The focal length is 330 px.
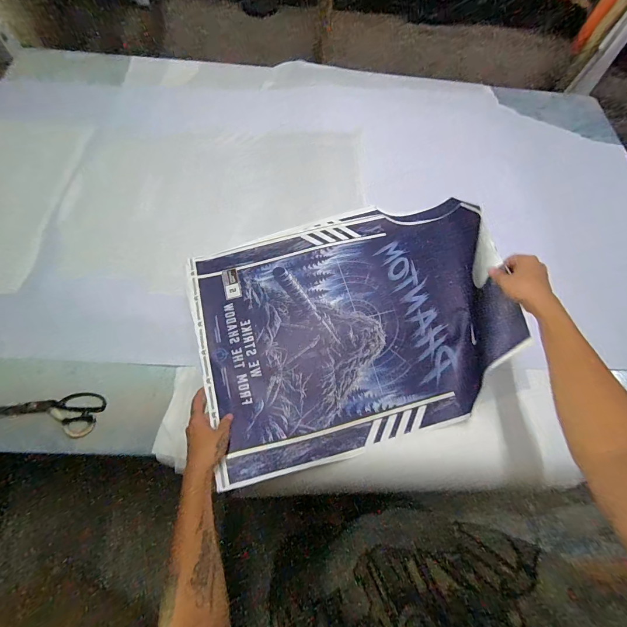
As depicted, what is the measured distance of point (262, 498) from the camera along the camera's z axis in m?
0.550

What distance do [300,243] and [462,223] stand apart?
377mm

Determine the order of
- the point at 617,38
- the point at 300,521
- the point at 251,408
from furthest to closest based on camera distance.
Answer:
1. the point at 617,38
2. the point at 251,408
3. the point at 300,521

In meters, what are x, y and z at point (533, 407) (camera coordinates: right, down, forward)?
(0.446, 0.190, 0.673)

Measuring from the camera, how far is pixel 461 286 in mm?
727

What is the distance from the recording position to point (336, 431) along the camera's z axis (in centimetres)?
63.7

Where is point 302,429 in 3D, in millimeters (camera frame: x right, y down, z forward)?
(-22, 221, 631)

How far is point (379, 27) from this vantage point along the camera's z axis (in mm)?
1399

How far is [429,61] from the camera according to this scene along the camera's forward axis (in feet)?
4.977

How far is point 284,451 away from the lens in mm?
593

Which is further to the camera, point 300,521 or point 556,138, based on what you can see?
point 556,138

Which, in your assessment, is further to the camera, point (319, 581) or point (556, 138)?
point (556, 138)

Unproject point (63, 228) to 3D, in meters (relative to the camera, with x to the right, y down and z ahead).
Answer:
(-0.665, -0.226, 0.883)

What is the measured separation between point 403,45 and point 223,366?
1630 mm

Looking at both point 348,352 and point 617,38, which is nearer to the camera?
point 348,352

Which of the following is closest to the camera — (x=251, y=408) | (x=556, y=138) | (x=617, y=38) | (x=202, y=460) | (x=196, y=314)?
(x=202, y=460)

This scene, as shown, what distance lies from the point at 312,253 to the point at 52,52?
124.3cm

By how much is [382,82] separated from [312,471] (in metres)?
1.292

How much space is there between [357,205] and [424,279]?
0.283m

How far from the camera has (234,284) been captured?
2.509ft

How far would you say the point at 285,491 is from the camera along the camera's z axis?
0.573 metres

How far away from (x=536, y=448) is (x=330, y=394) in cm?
41.6

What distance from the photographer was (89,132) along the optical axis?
1.067 metres
